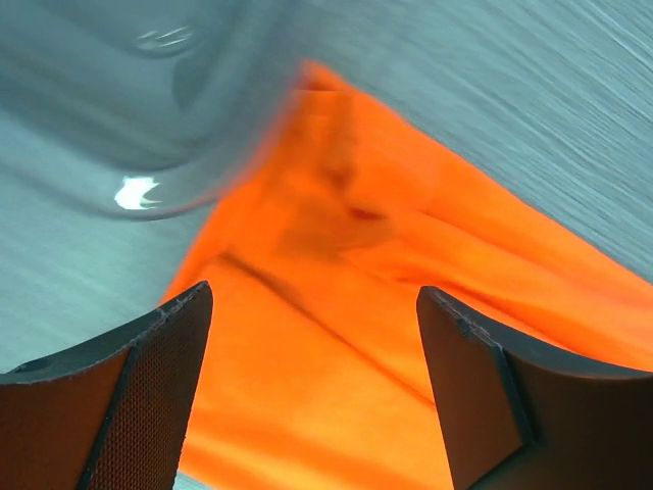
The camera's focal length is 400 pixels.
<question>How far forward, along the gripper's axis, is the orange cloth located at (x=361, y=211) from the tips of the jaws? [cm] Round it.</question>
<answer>7</answer>
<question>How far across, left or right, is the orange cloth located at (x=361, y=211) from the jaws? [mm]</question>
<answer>22 right</answer>
